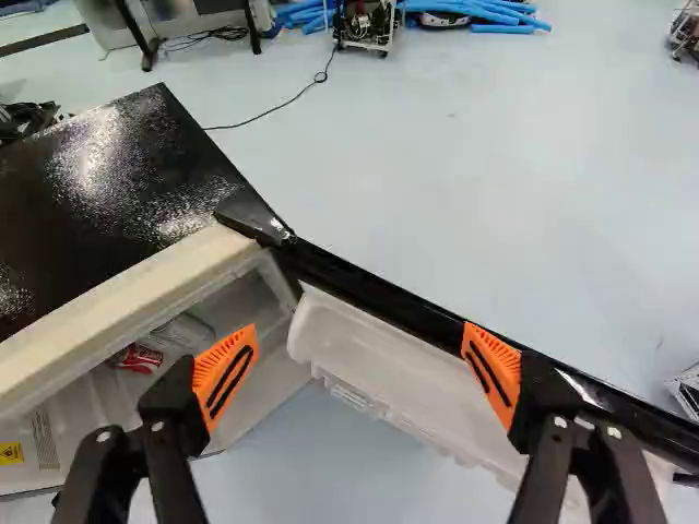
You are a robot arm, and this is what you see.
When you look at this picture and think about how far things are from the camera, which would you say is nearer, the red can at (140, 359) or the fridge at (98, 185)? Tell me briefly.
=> The fridge is nearer the lens.
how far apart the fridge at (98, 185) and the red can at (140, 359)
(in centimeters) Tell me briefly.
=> 39 centimeters
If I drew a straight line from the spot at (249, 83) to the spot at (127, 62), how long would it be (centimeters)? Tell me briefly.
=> Roughly 124 centimeters in a straight line.
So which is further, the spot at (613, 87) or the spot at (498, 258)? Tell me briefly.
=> The spot at (613, 87), I'd say.
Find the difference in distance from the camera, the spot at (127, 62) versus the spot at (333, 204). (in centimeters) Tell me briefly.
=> About 79 centimeters.
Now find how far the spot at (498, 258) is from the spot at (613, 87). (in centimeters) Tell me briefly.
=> Close to 215 centimeters.
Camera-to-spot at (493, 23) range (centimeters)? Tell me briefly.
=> Looks like 245 centimeters.
